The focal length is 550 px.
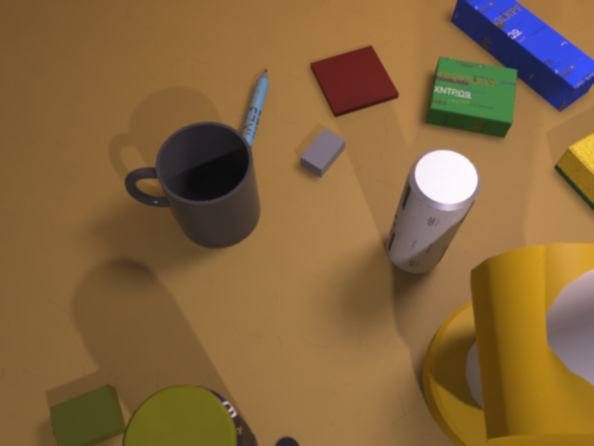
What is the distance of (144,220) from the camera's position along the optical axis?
1.778 feet

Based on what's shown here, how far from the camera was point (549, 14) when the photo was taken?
655 millimetres

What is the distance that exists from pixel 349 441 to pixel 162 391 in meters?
0.194

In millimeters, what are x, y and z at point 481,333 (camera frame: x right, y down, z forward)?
(122, 73, 365)

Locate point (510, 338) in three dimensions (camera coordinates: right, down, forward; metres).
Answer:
(0.131, 0.071, 0.338)

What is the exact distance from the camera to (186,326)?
0.495m

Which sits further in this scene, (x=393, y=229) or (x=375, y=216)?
(x=375, y=216)

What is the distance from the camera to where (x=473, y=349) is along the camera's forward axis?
0.428 meters

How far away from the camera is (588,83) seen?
1.884 feet

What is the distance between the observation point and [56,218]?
1.786 feet

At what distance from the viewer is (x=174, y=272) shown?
0.518m

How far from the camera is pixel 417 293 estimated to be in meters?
0.505

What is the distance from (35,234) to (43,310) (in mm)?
80

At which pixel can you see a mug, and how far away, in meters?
(201, 177), 0.553 meters

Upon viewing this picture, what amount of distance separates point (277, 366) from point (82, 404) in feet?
0.532

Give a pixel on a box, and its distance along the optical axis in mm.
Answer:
[472,97], 570 mm

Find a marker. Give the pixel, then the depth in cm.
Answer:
(255, 108), 58.3 cm

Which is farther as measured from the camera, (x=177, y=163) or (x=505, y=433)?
(x=177, y=163)

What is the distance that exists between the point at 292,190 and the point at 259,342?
0.515ft

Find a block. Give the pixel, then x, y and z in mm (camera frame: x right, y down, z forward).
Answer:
(88,418), at (-167, 157, 442)

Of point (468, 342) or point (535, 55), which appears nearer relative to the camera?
point (468, 342)
